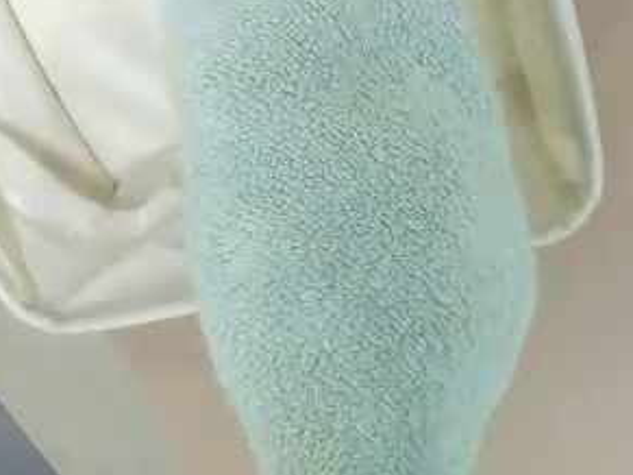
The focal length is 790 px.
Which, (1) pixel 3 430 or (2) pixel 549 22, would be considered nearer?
(2) pixel 549 22

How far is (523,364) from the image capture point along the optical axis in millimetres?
521

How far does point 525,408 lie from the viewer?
0.547m

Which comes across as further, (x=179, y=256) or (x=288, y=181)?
(x=179, y=256)

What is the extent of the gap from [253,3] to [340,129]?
0.036 m

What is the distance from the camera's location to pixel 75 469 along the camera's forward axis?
2.133 metres

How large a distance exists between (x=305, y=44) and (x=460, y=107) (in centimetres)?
3.3

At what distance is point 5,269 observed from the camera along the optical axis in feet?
1.214

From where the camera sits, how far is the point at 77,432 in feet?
6.661

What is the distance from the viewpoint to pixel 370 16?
0.156 m

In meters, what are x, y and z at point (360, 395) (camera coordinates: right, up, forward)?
(0.007, -0.025, 0.123)

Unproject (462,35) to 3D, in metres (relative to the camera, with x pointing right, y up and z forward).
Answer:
(0.031, 0.044, 0.164)

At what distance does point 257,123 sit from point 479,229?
0.045 m

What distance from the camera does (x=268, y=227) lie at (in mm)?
137

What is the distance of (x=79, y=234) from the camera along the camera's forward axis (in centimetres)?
40.8

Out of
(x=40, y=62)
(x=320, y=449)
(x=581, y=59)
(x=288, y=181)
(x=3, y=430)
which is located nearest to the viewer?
(x=320, y=449)

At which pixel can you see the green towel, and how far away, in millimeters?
(340, 282), 131 millimeters

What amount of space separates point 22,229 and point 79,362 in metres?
1.568
